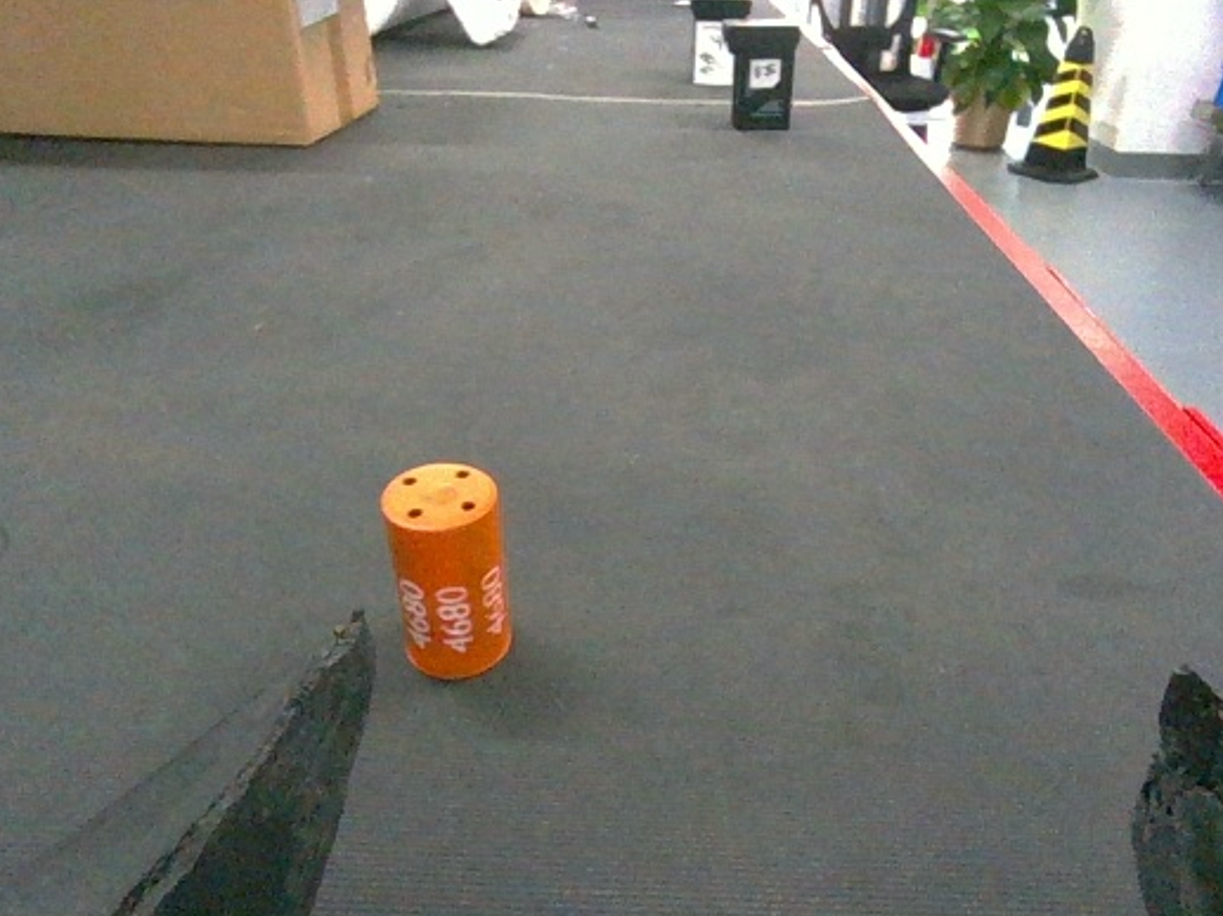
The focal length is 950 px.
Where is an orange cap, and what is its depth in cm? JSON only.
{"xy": [448, 573], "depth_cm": 36.8}
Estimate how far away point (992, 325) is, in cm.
74.0
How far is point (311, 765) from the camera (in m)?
0.086
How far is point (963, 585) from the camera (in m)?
0.459
